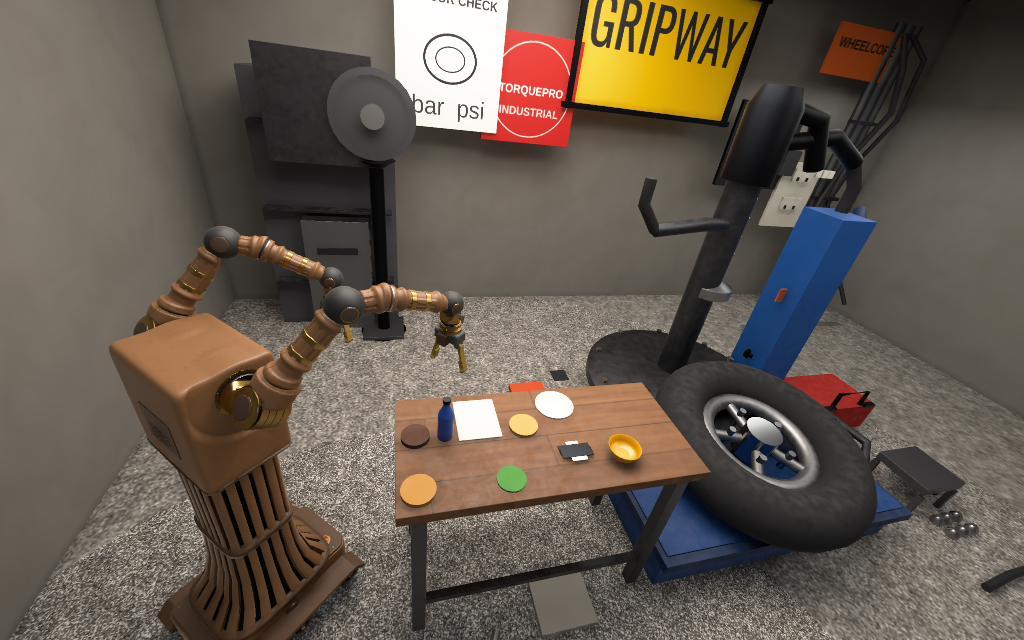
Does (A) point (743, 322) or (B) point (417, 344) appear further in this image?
(A) point (743, 322)

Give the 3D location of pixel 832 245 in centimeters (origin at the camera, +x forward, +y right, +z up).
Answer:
(229.0, 180.9, 42.0)

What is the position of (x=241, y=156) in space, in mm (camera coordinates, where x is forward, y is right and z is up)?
(2978, -1985, 1200)

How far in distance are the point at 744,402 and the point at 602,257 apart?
86.62 inches

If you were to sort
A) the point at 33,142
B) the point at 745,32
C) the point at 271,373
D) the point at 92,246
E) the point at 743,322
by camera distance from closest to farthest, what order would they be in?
the point at 271,373, the point at 33,142, the point at 92,246, the point at 745,32, the point at 743,322

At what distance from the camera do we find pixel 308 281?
3.09 meters

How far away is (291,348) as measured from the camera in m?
0.95

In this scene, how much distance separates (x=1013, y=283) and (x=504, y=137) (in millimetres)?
4457

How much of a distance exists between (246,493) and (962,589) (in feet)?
10.78

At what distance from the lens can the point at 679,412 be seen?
2091 mm

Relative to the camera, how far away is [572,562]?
190.0 centimetres

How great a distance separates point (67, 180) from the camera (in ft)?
5.79

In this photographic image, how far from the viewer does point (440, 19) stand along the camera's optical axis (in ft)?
8.55

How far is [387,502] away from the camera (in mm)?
2077

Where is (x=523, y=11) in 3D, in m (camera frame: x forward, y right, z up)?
(2.926, 0.083, 2.224)

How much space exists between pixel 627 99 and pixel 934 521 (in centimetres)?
338.3

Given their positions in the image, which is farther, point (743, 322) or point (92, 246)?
point (743, 322)

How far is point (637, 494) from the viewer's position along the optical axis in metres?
2.02

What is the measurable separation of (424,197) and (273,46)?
1.43 m

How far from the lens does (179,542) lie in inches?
70.75

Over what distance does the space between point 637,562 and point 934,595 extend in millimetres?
1581

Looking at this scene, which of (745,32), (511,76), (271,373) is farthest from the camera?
(745,32)

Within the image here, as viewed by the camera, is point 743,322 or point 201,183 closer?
point 201,183
